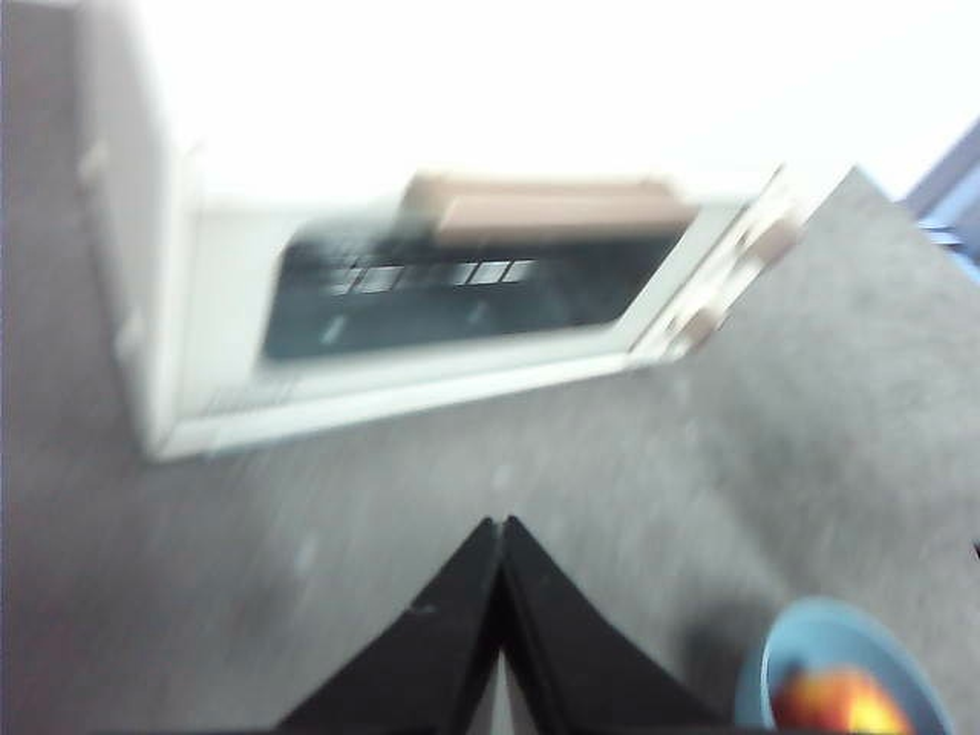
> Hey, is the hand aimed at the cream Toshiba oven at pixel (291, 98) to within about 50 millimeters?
No
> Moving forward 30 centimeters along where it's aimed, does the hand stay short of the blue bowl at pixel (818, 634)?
No
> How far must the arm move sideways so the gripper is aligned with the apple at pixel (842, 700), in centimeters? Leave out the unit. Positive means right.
16.9
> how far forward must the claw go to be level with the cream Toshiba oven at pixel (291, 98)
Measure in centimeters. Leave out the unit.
14.3
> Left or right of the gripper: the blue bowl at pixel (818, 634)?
right
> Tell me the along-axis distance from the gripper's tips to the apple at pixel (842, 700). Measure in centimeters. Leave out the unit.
16.3
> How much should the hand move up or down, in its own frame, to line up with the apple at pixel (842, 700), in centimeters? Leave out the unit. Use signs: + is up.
-20.6
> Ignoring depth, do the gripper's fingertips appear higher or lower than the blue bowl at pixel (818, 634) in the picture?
Higher
